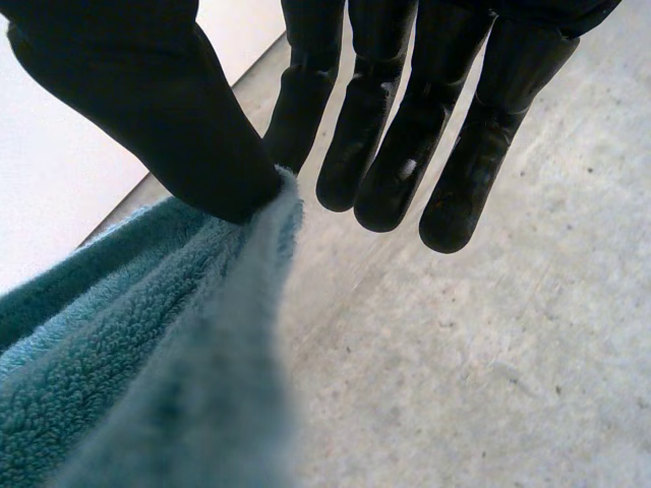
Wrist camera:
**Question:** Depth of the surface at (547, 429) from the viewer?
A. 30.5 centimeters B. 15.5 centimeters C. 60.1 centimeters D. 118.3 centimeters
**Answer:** C. 60.1 centimeters

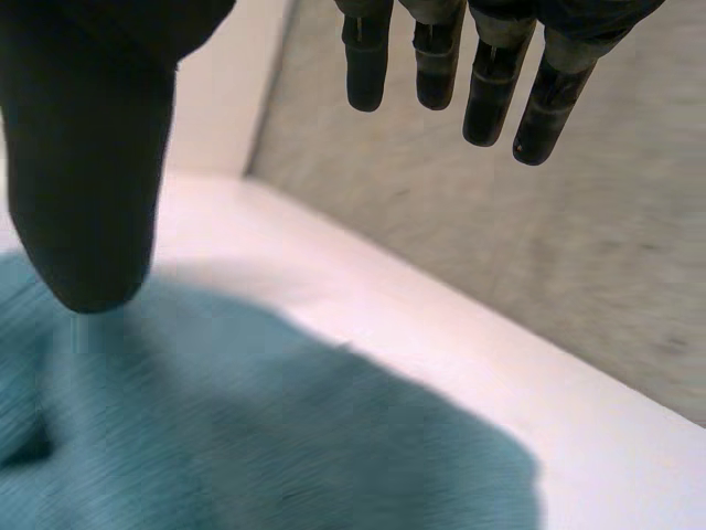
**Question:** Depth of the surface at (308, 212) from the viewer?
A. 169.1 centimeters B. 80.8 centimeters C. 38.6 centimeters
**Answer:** B. 80.8 centimeters

